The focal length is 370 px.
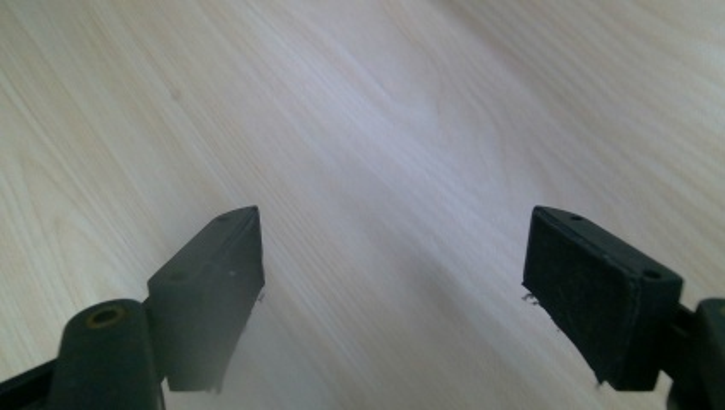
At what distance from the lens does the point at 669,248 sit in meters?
0.16

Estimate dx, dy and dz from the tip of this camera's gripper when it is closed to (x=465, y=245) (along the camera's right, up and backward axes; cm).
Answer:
(3.6, -1.1, -5.0)

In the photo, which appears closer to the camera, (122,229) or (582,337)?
(582,337)

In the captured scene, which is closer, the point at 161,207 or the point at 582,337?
the point at 582,337

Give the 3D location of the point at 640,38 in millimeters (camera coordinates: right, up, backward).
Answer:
(134, 80, -178)

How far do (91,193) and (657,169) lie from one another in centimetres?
26.2

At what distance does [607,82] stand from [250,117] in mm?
171

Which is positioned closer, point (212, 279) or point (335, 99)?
point (212, 279)

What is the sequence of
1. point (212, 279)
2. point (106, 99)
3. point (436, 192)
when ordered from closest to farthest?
1. point (212, 279)
2. point (436, 192)
3. point (106, 99)

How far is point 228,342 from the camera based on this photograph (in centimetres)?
7.8

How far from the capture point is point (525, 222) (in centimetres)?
16.3

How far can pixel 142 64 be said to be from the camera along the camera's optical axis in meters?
0.19

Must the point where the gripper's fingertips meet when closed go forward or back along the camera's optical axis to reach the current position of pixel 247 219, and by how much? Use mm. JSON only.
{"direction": "back", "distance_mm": 22}

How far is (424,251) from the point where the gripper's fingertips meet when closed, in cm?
5.5

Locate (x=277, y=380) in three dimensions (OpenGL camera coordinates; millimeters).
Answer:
(-35, -73, -154)

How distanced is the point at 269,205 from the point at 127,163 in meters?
0.08

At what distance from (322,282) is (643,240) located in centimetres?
13.9

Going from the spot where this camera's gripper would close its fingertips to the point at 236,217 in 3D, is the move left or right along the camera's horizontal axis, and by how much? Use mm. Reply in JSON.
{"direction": "left", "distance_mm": 40}

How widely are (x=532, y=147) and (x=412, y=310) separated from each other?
0.09 meters

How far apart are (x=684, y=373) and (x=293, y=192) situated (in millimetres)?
143

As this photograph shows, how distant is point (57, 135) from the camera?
0.612 ft

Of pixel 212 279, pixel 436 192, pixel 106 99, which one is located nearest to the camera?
pixel 212 279

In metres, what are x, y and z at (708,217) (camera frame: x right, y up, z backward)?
(0.148, -0.006, -0.158)

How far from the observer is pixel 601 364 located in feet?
0.25

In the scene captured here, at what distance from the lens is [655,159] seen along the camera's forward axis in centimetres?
16.5

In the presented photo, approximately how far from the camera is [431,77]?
0.18m

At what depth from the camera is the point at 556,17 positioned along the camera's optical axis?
18.3cm
